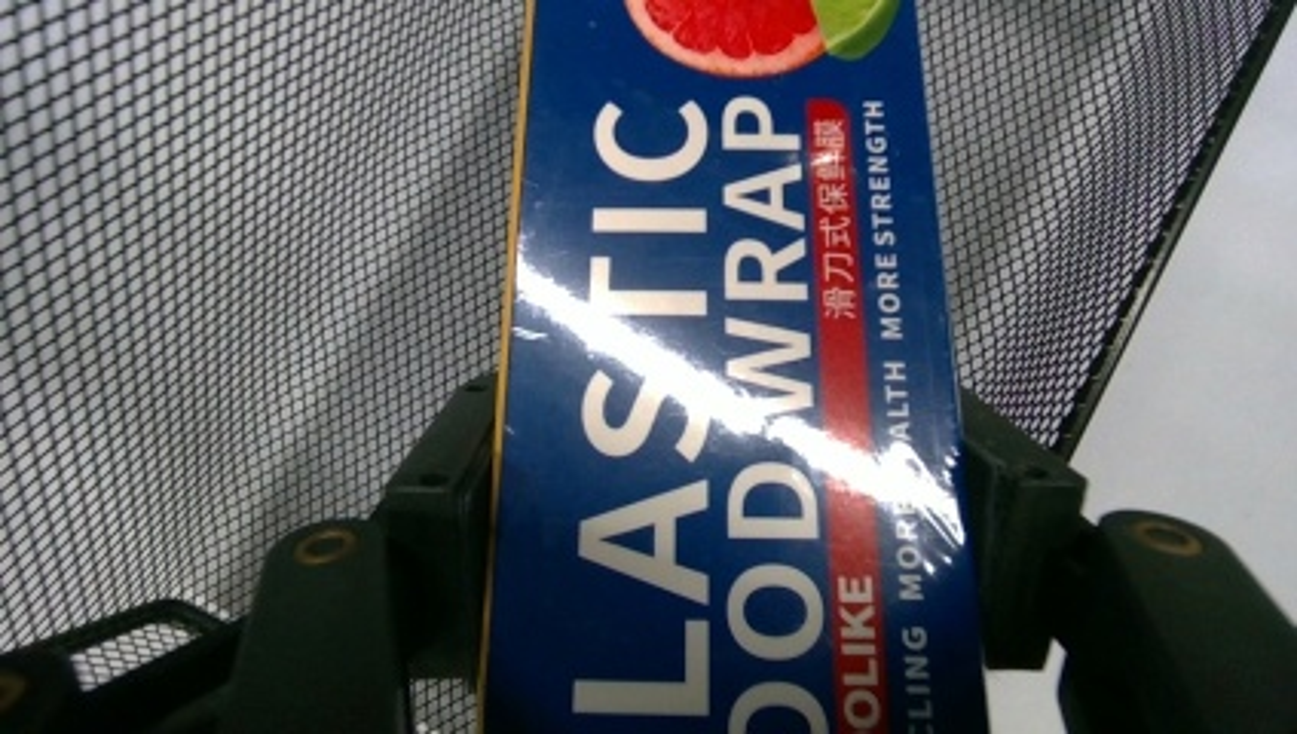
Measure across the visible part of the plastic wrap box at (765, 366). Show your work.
Actual size ≈ 5.2 cm
Opposite edges: (503, 366), (952, 366)
Size in pixels = 952 - 503 = 449 px
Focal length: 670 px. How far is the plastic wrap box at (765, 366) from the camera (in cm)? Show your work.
Distance = focal length × actual size / size in pixels = 670 × 5.2 / 449 = 7.8 cm
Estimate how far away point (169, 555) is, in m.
0.194
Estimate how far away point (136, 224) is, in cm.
20.2
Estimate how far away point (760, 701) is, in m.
0.067
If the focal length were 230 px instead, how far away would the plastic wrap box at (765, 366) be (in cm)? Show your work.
Distance = focal length × actual size / size in pixels = 230 × 5.2 / 449 = 2.7 cm
